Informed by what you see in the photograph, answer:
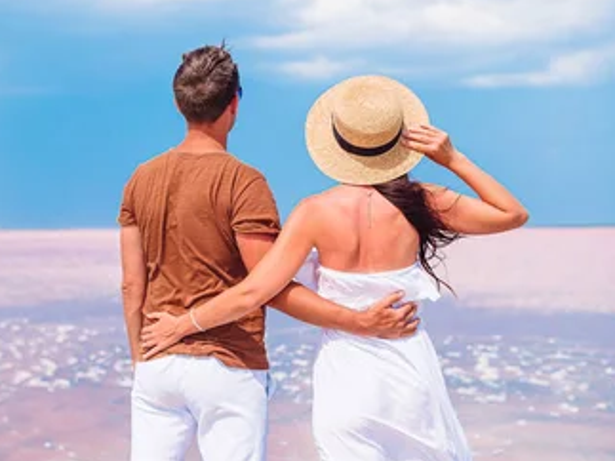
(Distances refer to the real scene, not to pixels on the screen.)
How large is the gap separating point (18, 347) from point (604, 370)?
626 centimetres

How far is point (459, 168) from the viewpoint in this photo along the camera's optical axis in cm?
344

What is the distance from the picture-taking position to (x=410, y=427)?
133 inches

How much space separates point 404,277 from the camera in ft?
11.0

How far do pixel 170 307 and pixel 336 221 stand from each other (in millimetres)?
650

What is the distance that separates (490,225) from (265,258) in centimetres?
70

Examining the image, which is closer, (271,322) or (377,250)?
(377,250)

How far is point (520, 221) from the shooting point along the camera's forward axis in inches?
138

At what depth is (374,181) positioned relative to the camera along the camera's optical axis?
3.30m

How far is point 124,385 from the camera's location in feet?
31.7

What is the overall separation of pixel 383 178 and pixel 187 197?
0.62 m

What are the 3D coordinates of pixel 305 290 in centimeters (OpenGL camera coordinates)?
(-1, -18, -330)

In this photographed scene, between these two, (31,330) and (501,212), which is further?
(31,330)

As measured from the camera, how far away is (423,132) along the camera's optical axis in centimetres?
337

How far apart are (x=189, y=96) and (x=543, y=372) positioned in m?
7.78

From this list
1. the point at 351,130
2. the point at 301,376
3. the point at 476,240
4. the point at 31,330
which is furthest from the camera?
the point at 476,240

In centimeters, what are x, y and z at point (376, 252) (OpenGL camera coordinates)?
(20, -7, -332)

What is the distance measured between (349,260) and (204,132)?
65cm

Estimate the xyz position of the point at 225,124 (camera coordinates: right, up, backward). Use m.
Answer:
(-0.26, 0.34, -3.56)

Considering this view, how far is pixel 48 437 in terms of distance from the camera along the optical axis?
7.46m

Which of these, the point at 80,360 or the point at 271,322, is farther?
the point at 271,322

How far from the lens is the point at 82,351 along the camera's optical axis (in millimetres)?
11802

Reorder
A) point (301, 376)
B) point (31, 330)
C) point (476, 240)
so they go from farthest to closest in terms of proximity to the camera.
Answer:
point (476, 240), point (31, 330), point (301, 376)
